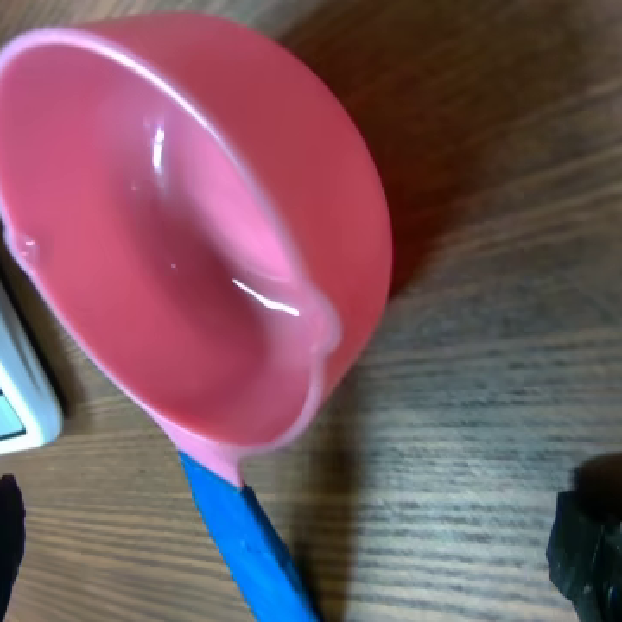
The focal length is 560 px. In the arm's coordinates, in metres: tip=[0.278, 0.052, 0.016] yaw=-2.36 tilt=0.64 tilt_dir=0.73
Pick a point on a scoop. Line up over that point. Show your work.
Scoop: pixel (185, 178)
Going straight down, the gripper lands at: (385, 430)
Error right in the image: about -0.042 m
Error up in the image: about 0.050 m
Image right, in the arm's axes = (cos(yaw), sin(yaw)) = (cos(-2.36), sin(-2.36)) = (-0.710, -0.704)
Image up, in the arm's axes = (-sin(yaw), cos(yaw)) = (0.704, -0.710)
Move = error right * image right + error up * image up = -0.042 * (-0.710, -0.704) + 0.050 * (0.704, -0.710) = (0.065, -0.006) m
Goal = tip + move = (0.278, 0.052) + (0.065, -0.006) = (0.343, 0.046) m
Length of the move = sqrt(0.065^2 + (-0.006)^2) = 0.065 m
Lined up before the move (within 0.02 m)? 0.065 >= 0.02, so no
